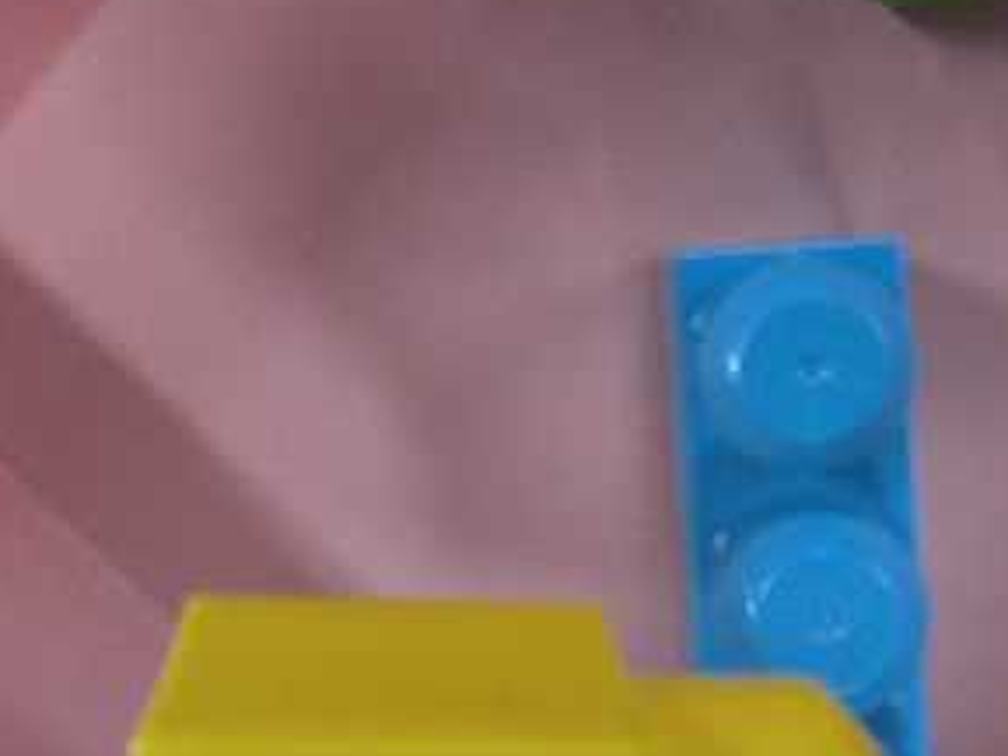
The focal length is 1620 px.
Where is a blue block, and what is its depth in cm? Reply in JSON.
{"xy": [792, 344], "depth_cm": 20.0}
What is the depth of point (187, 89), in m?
0.268
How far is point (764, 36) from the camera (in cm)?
25.6
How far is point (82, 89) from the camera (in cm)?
27.1
